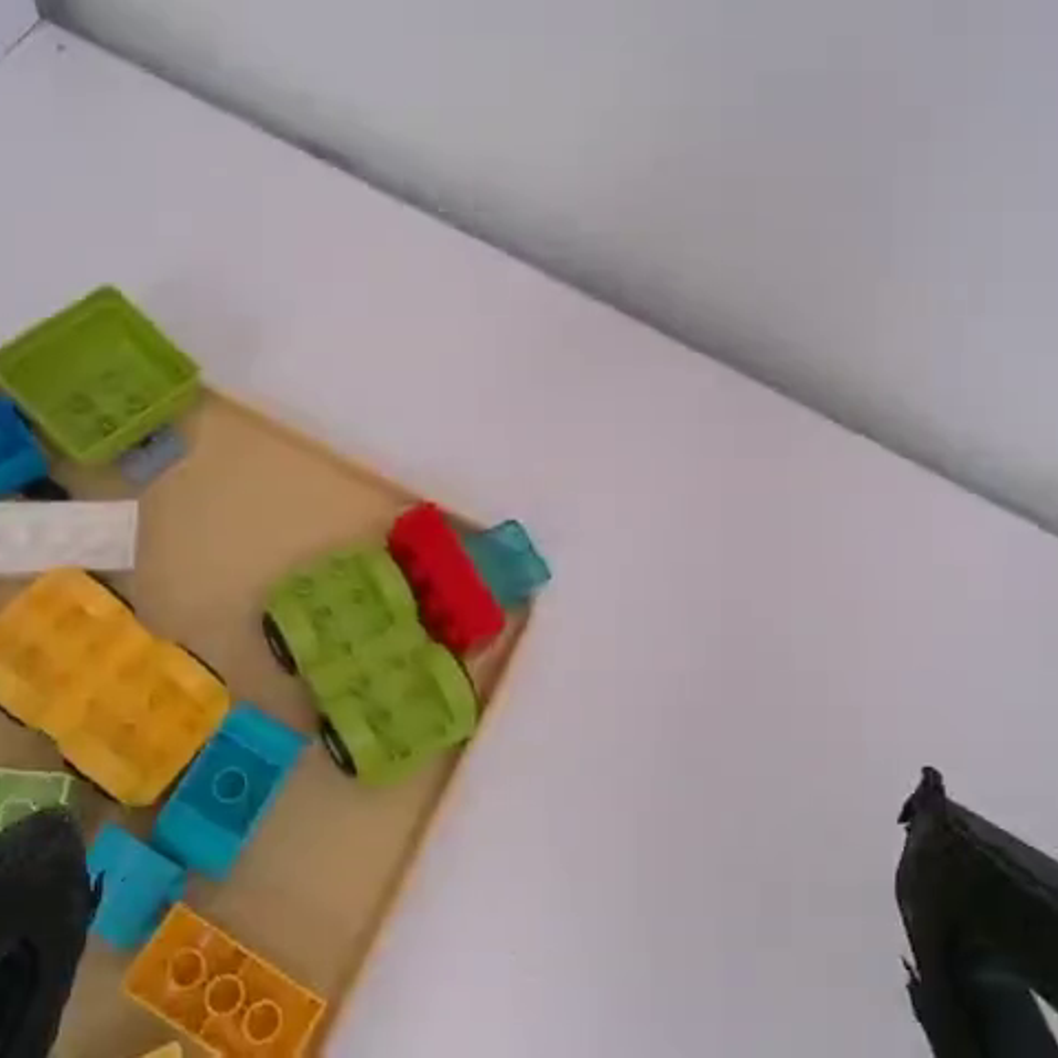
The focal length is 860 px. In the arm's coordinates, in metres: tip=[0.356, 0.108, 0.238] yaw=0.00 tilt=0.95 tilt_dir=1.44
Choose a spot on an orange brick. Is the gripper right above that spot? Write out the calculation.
Orange brick: pixel (225, 984)
Going straight down, the gripper lands at: (373, 948)
Error right in the picture ≈ -0.052 m
Error up in the picture ≈ -0.012 m
Picture right, in the arm's axes = (cos(yaw), sin(yaw)) = (cos(0.00), sin(0.00)) = (1.000, 0.000)
Picture up, in the arm's axes = (-sin(yaw), cos(yaw)) = (0.000, 1.000)
Move = error right * picture right + error up * picture up = -0.052 * (1.000, 0.000) + (-0.012) * (0.000, 1.000) = (-0.052, -0.012) m
New position = tip + move = (0.356, 0.108) + (-0.052, -0.012) = (0.304, 0.096) m
Distance to move = sqrt((-0.052)^2 + (-0.012)^2) = 0.053 m
Lined up (within 0.02 m)? 0.053 >= 0.02, so no
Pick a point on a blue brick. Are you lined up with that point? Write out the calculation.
Blue brick: pixel (225, 792)
Going straight down, the gripper lands at: (373, 948)
Error right in the picture ≈ -0.060 m
Error up in the picture ≈ 0.053 m
Picture right, in the arm's axes = (cos(yaw), sin(yaw)) = (cos(0.00), sin(0.00)) = (1.000, 0.000)
Picture up, in the arm's axes = (-sin(yaw), cos(yaw)) = (0.000, 1.000)
Move = error right * picture right + error up * picture up = -0.060 * (1.000, 0.000) + 0.053 * (0.000, 1.000) = (-0.060, 0.053) m
New position = tip + move = (0.356, 0.108) + (-0.060, 0.053) = (0.296, 0.161) m
Distance to move = sqrt((-0.060)^2 + 0.053^2) = 0.080 m
Lined up (within 0.02 m)? 0.080 >= 0.02, so no
